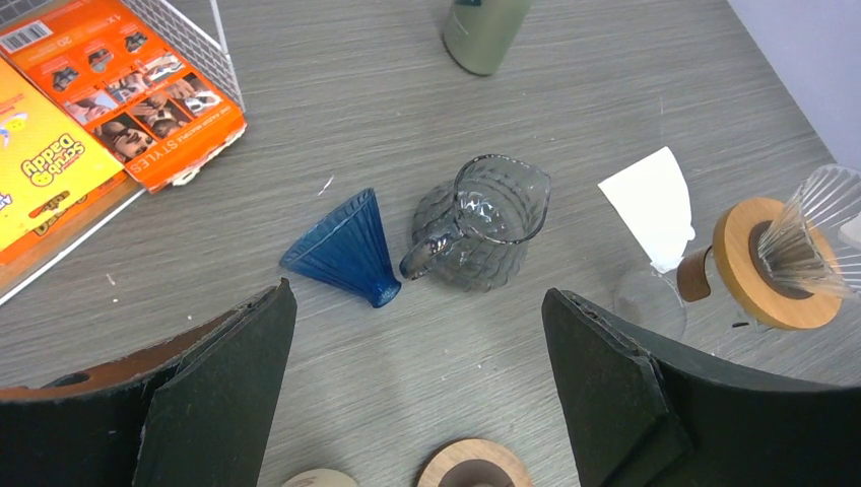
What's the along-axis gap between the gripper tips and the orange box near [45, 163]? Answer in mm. 159
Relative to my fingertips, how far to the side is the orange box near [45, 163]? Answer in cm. 26.7 left
